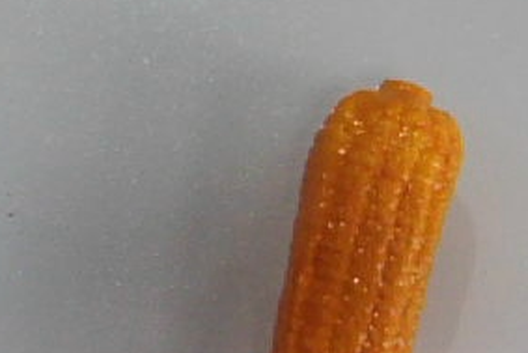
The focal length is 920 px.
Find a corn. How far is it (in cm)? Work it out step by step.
Pixel: (387, 154)
Edges: (282, 292), (417, 326)
Size in the image = √((417 − 282)² + (326 − 292)²) = 139 px
Physical size ≈ 4.1 cm
Depth = focal length × physical size / size in the image = 920 × 4.1 / 139 = 27.1 cm
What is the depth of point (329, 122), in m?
0.28
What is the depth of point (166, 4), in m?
0.33
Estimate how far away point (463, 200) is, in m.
0.31
